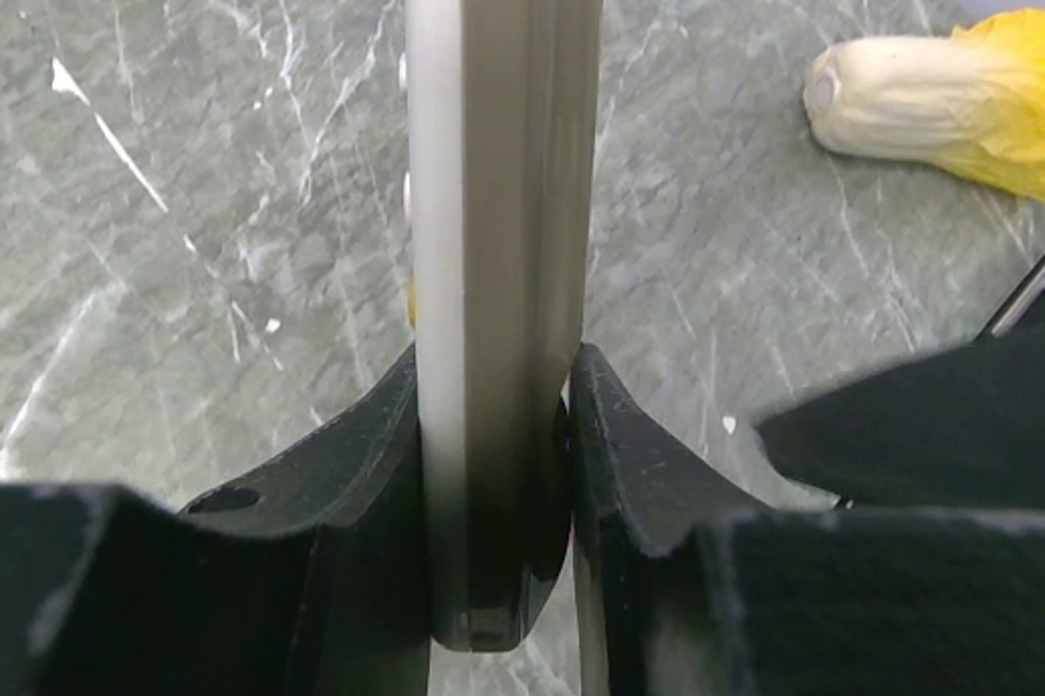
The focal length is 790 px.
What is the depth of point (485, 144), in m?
0.084
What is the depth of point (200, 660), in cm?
4.6
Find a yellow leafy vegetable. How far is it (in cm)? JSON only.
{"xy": [1015, 101], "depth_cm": 49.0}
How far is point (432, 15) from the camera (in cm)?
7.9
